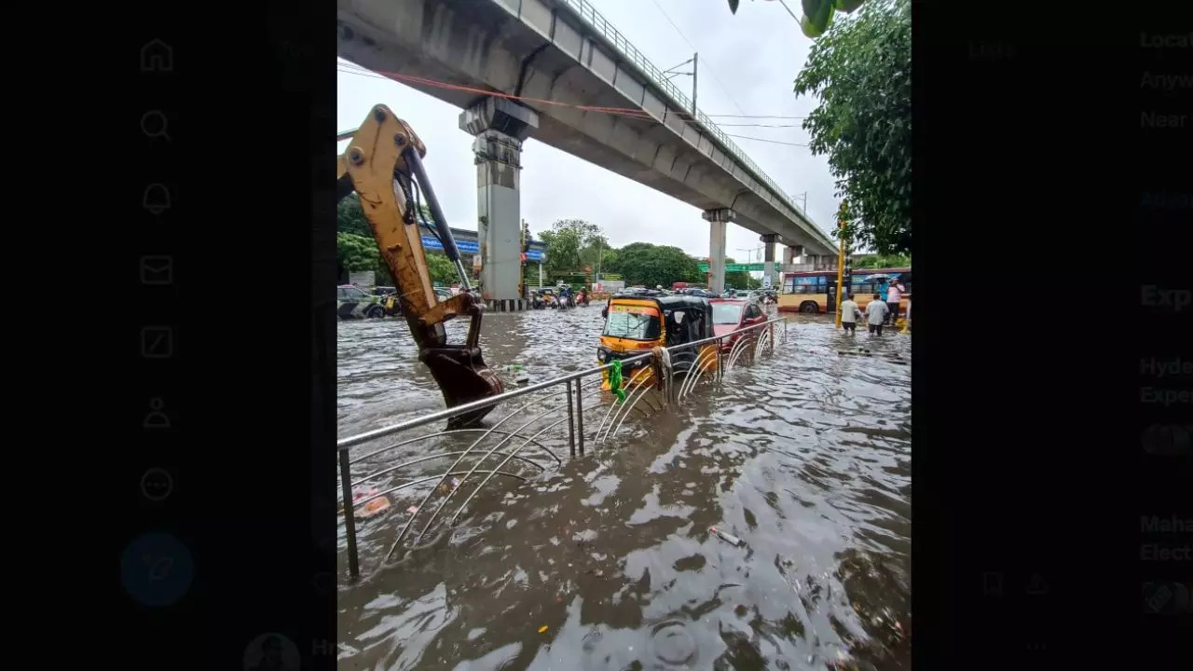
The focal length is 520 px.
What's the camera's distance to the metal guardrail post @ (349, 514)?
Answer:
I'd estimate 12.4 ft.
